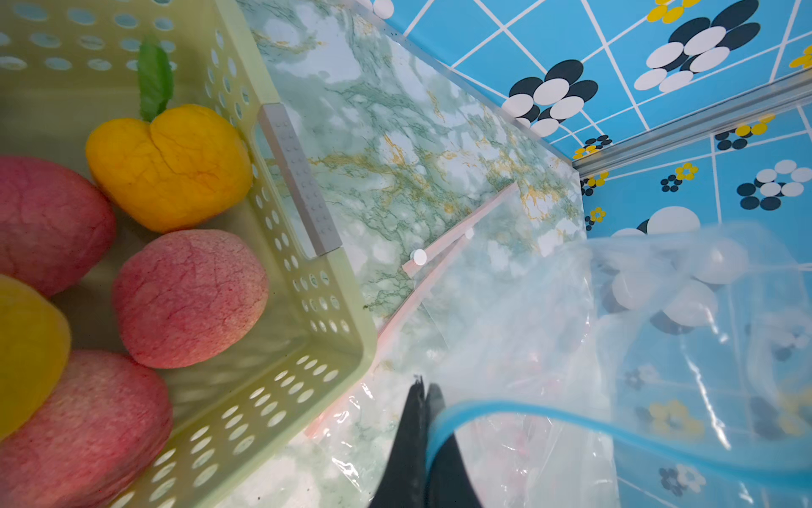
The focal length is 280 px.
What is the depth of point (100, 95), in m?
0.169
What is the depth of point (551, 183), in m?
0.555
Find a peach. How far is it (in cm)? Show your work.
Position in the image: (190, 288)
Edges: (155, 240), (220, 352)
Apparent size = √((220 - 155)² + (352 - 240)²) = 129 px
Physical size ≈ 6.2 cm
Distance from the camera = focal length × physical size / apparent size = 280 × 6.2 / 129 = 13.5 cm
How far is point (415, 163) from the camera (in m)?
0.333
